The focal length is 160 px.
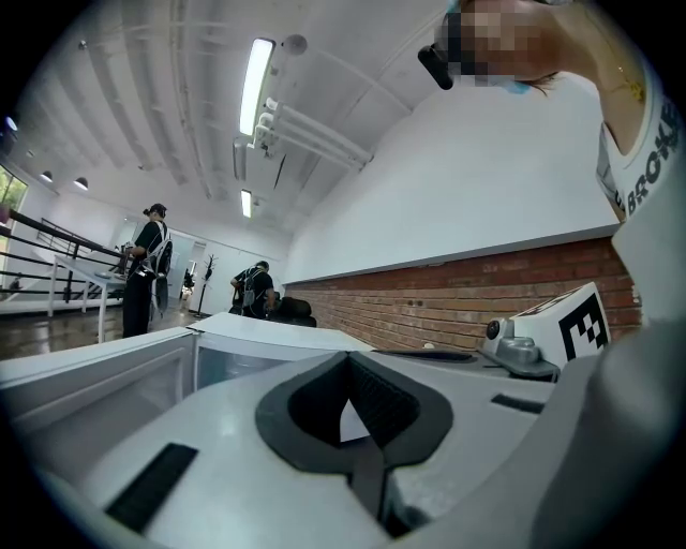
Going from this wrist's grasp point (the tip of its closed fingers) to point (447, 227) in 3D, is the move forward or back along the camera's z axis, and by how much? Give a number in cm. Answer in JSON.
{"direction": "forward", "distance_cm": 63.1}

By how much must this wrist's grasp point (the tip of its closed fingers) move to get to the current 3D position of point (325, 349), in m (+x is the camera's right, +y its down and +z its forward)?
(-0.048, 0.116, 0.232)

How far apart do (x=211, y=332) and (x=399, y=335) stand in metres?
1.00

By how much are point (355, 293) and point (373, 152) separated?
168.1 cm

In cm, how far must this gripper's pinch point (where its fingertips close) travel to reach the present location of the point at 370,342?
119.3

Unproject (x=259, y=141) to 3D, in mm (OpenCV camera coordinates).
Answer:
(-1044, -1658, 1571)

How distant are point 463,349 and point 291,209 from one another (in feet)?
13.25

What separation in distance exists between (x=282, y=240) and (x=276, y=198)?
60.40 inches

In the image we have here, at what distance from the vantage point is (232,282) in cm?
193.3

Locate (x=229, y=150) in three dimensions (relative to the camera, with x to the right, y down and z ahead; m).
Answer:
(-2.118, -2.292, 2.237)

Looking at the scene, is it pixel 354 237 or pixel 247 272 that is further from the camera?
pixel 247 272

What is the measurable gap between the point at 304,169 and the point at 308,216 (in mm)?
1412

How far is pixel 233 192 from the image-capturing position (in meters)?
3.52

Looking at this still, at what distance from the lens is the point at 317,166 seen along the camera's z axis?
2330mm

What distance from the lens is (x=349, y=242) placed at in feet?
5.35

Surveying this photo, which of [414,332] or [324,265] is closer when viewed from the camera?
[414,332]

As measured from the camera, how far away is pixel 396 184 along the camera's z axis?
1193mm

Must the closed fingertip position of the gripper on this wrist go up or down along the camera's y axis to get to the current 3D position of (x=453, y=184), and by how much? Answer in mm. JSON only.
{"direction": "up", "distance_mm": 545}

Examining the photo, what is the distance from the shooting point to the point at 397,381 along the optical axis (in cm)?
6.7

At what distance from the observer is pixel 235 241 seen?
398.4cm

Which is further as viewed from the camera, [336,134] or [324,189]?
[324,189]

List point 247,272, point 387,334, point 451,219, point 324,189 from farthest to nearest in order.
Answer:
point 324,189 → point 247,272 → point 387,334 → point 451,219

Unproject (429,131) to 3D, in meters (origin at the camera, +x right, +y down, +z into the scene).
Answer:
(0.682, -1.128, 0.956)

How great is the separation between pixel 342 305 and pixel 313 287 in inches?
39.40

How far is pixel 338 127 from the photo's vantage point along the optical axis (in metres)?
1.60

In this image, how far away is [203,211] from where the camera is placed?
11.589ft

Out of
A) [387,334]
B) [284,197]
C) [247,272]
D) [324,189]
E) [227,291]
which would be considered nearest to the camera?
[387,334]
